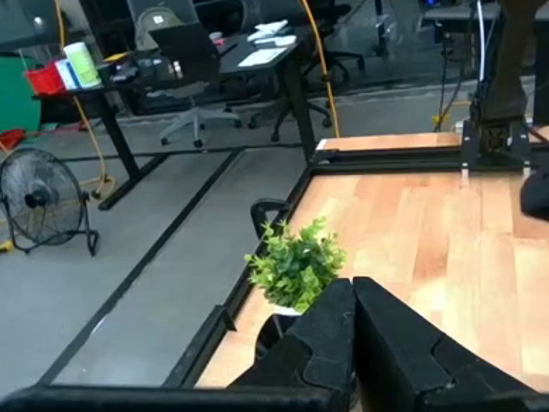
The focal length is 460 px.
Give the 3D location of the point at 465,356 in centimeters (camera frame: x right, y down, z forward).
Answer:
(2.8, 2.2, 6.5)

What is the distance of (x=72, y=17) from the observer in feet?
11.916

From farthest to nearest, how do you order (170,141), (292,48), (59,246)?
1. (170,141)
2. (59,246)
3. (292,48)

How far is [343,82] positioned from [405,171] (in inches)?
112.04

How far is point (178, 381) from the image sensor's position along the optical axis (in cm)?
54.3

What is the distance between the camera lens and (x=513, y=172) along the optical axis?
768mm

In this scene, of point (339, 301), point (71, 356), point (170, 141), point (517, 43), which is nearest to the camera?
point (339, 301)

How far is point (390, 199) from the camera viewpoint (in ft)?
2.597

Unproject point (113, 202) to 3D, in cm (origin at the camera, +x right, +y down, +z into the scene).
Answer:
(-89.9, -1.8, 265.0)

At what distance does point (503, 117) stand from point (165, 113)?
322.4 centimetres

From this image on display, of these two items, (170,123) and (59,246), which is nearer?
(59,246)

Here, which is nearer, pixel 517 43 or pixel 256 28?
pixel 517 43

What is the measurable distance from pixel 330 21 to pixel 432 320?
3287 mm

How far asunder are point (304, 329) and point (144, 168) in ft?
9.837

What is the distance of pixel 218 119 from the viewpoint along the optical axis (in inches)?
136.07

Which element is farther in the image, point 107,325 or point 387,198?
point 107,325

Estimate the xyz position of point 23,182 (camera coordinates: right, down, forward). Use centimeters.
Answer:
(-120.4, -11.1, 229.1)

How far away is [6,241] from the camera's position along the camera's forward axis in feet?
8.293

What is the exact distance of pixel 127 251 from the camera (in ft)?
7.208

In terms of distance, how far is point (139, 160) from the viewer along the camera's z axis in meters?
3.103

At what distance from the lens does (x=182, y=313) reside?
1737mm

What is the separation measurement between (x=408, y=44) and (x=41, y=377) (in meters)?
3.234

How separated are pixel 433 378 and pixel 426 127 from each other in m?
2.756
